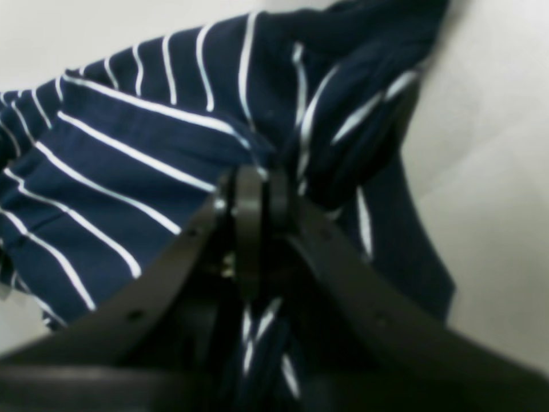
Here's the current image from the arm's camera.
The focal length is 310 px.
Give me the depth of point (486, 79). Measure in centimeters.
12.1

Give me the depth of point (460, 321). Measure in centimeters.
11.8

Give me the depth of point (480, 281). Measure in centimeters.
11.6

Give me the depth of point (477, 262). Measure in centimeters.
11.7

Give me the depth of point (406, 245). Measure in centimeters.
11.6

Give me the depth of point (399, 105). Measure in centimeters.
12.2

